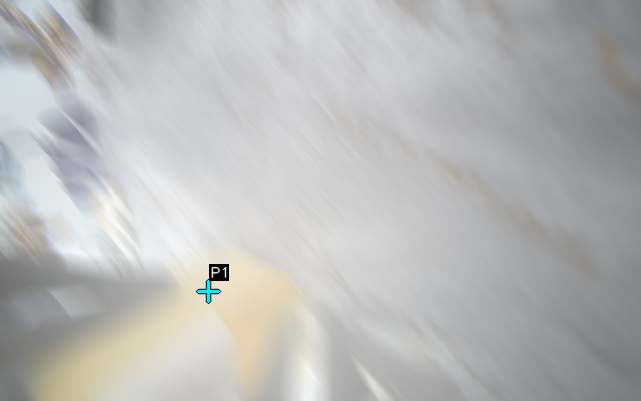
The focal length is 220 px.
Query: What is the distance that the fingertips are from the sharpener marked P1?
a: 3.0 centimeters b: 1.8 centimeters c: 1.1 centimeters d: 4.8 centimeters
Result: d
